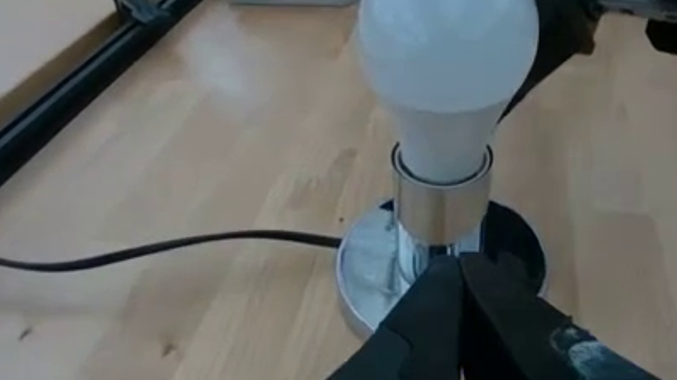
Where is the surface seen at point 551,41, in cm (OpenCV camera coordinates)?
(10.2, -7.1, 25.3)

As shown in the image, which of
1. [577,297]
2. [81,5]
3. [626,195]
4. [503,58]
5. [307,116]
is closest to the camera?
[503,58]

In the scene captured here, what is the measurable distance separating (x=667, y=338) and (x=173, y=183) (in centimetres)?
28.2

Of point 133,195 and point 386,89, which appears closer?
point 386,89

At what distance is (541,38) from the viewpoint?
9.92 inches

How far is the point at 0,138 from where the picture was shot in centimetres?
38.1

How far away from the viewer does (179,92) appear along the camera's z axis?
432mm

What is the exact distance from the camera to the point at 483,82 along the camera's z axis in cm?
17.0

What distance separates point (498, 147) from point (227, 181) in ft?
0.556

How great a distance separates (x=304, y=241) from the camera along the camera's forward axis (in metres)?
0.294

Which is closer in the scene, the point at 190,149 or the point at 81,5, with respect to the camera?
the point at 190,149

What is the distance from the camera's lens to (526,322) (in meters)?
0.072

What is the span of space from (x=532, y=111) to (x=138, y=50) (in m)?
0.326

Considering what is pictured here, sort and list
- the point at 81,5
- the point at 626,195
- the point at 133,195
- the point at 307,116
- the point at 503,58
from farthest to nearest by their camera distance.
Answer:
the point at 81,5, the point at 307,116, the point at 133,195, the point at 626,195, the point at 503,58

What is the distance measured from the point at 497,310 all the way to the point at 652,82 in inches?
14.94

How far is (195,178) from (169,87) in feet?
0.391

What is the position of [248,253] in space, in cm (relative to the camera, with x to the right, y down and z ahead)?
(-4.6, 3.3, 29.9)

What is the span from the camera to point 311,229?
1.005ft

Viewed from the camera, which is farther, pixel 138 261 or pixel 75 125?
pixel 75 125

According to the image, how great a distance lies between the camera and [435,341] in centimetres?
6.8

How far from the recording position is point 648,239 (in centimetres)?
26.9

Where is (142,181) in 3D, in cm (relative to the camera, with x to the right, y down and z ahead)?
(-11.9, -0.5, 35.4)
